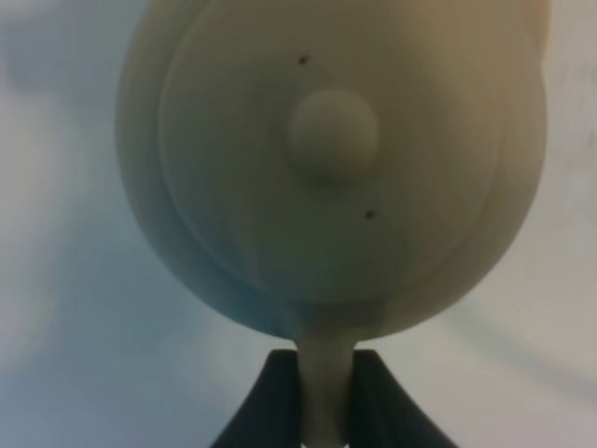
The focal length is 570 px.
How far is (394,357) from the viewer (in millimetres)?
255

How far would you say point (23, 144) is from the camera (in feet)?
0.78

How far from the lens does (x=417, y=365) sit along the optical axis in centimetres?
25.6

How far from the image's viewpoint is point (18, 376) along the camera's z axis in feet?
0.88

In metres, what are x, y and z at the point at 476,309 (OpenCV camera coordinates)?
(0.077, 0.038, 0.247)

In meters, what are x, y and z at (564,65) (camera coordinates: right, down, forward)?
(0.101, -0.059, 0.217)

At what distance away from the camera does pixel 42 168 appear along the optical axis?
24.1 centimetres

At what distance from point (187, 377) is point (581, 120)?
20.0 centimetres

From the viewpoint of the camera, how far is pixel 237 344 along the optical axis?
0.26 metres

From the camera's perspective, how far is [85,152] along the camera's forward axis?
0.24 meters

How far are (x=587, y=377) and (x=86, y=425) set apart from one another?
0.759ft

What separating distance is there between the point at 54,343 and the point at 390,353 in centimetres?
15.4

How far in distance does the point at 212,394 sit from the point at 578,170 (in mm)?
186

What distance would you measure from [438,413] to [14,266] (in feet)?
0.66

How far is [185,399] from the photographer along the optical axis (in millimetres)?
267

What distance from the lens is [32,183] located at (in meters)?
0.24

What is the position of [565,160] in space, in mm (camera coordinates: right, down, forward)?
(107, -24, 228)

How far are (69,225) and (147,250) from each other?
3.5cm
